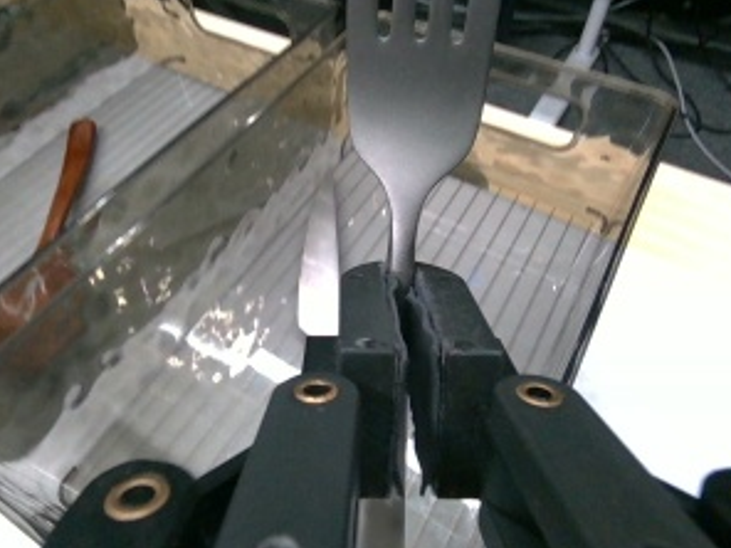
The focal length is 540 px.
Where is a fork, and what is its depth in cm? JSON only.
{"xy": [421, 87], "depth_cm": 9.3}
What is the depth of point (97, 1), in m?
0.353
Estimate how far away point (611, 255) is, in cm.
18.3
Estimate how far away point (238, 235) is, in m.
0.256
